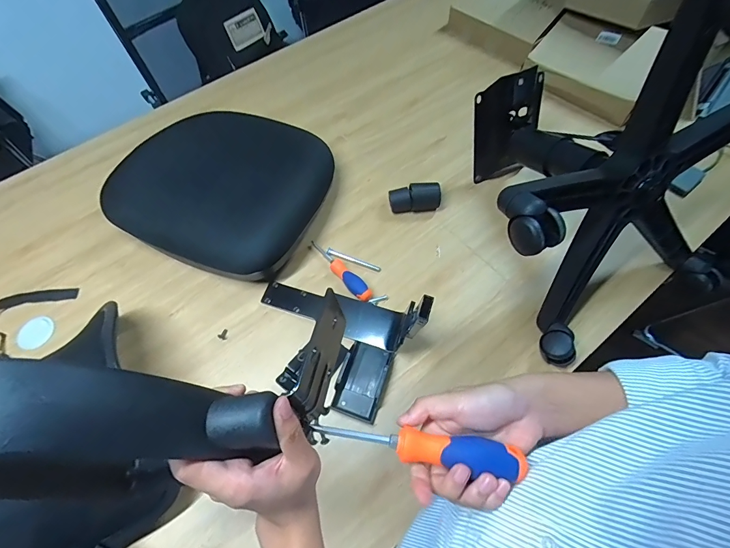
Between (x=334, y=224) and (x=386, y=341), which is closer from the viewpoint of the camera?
(x=386, y=341)

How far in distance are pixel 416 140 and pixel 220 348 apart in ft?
2.244

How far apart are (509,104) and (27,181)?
1.209 metres

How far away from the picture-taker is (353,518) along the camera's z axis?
56.2 centimetres

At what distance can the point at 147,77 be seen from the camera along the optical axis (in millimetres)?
1311

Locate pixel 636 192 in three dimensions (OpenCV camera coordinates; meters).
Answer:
(0.407, -0.123, 0.546)

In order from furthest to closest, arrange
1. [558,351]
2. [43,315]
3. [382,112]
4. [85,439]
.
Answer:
[382,112]
[43,315]
[558,351]
[85,439]

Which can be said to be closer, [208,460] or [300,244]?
[208,460]

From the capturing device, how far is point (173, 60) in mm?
1271

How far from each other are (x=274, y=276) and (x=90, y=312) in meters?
0.394

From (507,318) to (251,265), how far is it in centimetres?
50.4

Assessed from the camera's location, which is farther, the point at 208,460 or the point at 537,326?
the point at 537,326

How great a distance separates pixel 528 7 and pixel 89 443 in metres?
1.396

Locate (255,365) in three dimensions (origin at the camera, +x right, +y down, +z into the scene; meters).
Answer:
(-0.204, 0.170, 0.681)

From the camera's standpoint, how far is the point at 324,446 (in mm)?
600

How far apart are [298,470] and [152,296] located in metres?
0.650

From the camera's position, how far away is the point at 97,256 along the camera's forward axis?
82.5 centimetres

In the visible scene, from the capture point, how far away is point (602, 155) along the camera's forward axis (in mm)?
616

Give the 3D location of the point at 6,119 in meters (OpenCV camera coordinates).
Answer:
(-1.574, -0.680, 1.601)

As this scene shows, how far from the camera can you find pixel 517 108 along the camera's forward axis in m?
0.761

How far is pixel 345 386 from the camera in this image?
64.9 cm

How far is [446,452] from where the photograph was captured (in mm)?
303

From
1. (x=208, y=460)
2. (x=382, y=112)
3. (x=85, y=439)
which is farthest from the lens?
(x=382, y=112)
